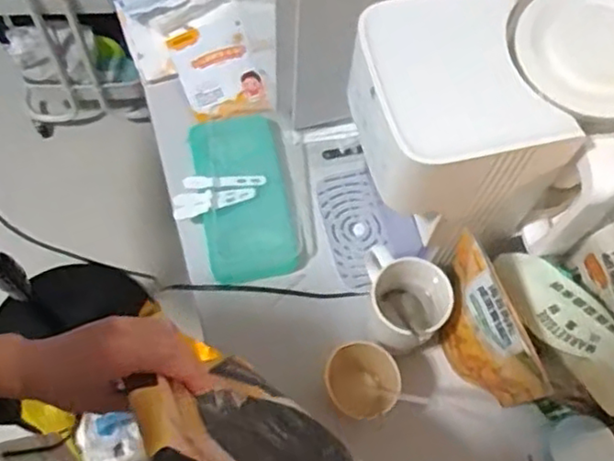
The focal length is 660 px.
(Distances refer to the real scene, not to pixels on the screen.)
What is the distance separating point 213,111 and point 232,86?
0.043 metres

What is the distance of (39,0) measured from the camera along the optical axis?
1.242 metres

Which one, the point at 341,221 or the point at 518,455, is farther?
the point at 341,221

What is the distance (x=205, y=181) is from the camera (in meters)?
0.764

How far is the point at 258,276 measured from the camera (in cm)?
74.4

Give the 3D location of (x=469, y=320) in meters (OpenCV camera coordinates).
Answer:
(0.156, 0.088, 0.631)

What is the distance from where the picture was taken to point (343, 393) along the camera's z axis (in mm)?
686

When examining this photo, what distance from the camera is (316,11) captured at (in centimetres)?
64.3

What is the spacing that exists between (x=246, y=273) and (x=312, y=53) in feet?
0.817

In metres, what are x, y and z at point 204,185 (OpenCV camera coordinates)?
(-0.120, -0.051, 0.763)

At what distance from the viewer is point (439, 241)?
2.099 feet

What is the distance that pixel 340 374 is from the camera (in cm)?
68.5

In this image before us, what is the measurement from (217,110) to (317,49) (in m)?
0.186

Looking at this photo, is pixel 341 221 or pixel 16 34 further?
pixel 16 34

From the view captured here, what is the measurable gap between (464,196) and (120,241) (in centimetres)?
149.2

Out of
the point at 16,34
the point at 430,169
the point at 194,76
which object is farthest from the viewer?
the point at 16,34

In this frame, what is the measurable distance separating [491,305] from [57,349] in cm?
37.2

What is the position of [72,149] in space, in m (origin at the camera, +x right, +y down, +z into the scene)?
(-0.615, -0.210, 1.714)

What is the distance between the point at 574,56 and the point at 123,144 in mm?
1322

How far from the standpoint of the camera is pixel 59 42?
1.379 meters

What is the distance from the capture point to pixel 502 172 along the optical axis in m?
0.529

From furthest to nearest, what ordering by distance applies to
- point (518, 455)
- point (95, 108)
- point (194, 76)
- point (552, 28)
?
point (95, 108) > point (194, 76) > point (518, 455) > point (552, 28)

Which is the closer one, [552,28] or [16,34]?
[552,28]
